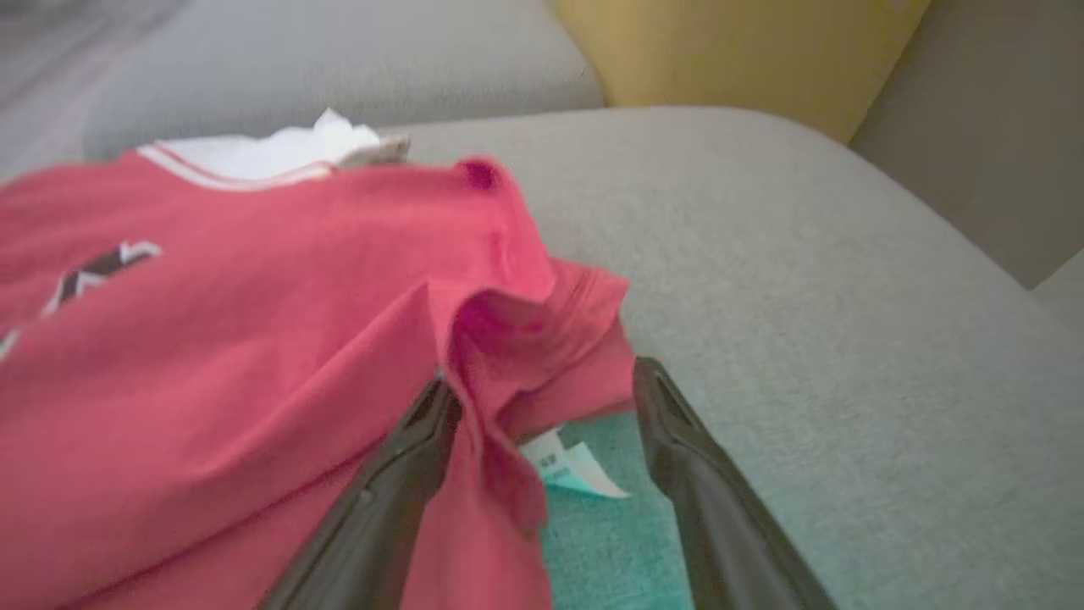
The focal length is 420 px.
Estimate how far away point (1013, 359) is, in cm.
17.8
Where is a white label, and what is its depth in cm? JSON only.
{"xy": [567, 465], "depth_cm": 13.0}
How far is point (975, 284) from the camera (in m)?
0.210
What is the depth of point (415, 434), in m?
0.083
